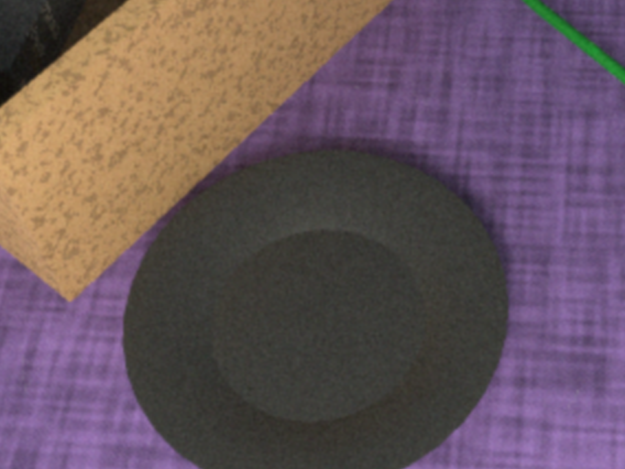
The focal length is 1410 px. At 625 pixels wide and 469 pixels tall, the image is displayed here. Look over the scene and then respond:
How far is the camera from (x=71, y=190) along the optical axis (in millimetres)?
619

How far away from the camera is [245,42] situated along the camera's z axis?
65.6cm

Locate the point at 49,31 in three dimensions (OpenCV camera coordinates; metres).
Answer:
(-0.133, -0.103, 0.725)

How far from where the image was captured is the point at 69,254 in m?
0.644

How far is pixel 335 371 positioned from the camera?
0.624 meters

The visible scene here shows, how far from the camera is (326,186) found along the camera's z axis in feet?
2.187

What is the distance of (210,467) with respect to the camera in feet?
1.957

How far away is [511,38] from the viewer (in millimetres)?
714

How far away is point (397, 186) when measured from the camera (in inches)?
25.97

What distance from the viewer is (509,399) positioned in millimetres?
610
